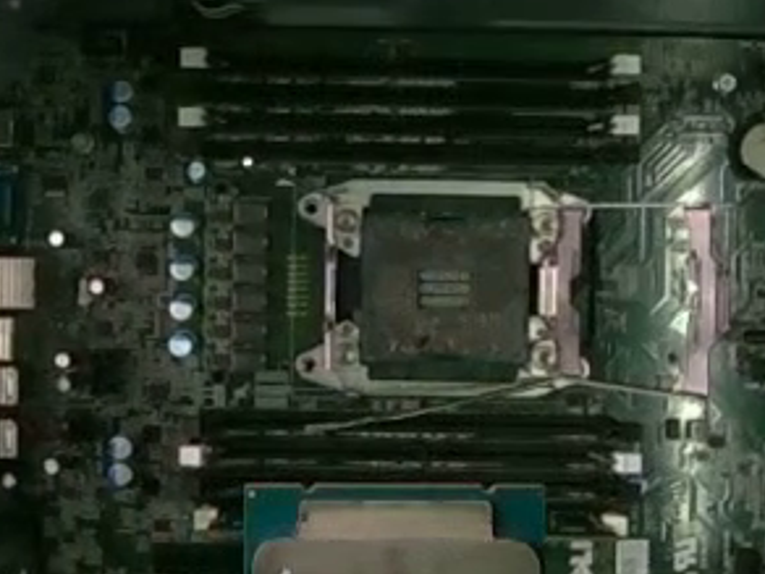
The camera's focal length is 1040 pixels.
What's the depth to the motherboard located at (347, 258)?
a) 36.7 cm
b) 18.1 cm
a)
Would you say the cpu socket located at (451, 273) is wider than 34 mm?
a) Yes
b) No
a)
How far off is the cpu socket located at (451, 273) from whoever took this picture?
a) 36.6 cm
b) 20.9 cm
a)
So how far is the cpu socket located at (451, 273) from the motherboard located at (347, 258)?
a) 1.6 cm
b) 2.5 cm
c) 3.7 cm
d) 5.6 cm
c)
